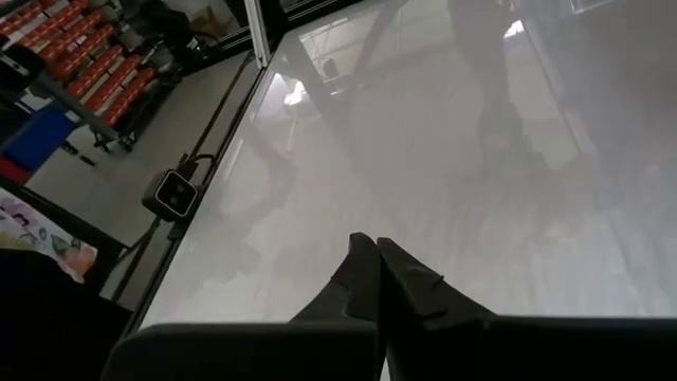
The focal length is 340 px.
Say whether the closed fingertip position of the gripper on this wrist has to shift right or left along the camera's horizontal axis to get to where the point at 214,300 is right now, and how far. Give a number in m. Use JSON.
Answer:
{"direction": "left", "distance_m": 0.130}

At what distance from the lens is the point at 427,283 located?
74 millimetres

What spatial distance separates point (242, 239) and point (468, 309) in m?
0.313

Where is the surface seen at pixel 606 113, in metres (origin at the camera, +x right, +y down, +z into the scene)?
(0.199, -0.059, 0.255)

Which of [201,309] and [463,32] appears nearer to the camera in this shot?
[201,309]

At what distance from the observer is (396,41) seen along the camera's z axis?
0.454 meters

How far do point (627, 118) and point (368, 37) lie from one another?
13.65 inches

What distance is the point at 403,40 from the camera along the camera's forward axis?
17.63 inches

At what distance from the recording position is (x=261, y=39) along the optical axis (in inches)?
23.69

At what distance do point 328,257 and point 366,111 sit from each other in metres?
0.183

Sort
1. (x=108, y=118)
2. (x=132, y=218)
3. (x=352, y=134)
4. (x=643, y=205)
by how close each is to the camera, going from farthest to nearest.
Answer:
(x=108, y=118)
(x=132, y=218)
(x=352, y=134)
(x=643, y=205)

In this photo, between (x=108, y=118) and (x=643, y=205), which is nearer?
(x=643, y=205)

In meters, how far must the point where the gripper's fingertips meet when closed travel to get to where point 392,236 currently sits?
0.166

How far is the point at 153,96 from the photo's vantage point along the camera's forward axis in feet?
9.208

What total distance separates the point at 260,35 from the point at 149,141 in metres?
2.258

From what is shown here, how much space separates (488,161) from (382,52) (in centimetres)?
24.8

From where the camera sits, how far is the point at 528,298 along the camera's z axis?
0.666 ft

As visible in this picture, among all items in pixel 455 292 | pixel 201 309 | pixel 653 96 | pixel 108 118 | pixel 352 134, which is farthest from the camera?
pixel 108 118

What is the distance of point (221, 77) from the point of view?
667 millimetres

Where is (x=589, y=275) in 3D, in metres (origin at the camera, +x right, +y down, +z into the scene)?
(0.143, 0.048, 0.197)

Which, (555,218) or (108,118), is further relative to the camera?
(108,118)

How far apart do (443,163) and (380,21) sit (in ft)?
1.044

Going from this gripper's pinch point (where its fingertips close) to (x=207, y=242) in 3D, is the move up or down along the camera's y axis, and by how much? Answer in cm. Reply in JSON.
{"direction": "down", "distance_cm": 3.6}

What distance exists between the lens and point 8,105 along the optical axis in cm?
220.4

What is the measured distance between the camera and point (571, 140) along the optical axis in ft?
0.835

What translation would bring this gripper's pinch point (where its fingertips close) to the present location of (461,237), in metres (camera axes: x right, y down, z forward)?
(0.075, 0.014, 0.136)

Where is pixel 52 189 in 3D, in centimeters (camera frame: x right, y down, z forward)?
(-227.5, -1.9, 263.3)
